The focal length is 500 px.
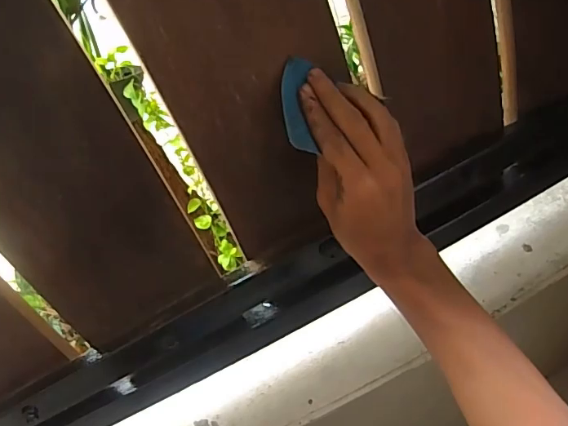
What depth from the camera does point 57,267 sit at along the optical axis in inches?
14.45

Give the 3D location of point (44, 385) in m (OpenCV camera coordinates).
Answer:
(-0.227, 0.159, 0.418)

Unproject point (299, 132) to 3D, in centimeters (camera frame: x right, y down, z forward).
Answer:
(1.2, -5.7, 35.3)

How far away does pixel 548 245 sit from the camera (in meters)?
0.575

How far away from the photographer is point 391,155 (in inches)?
14.10

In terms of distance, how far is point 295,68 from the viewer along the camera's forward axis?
0.361 meters

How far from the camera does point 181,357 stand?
0.472m

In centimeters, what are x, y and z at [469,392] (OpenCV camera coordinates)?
(13.5, 11.8, 32.1)

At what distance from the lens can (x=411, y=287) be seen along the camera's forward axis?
1.187ft

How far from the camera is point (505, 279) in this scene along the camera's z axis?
0.561 m

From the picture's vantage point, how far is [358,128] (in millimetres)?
353

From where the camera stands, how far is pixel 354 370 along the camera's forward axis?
0.530 m
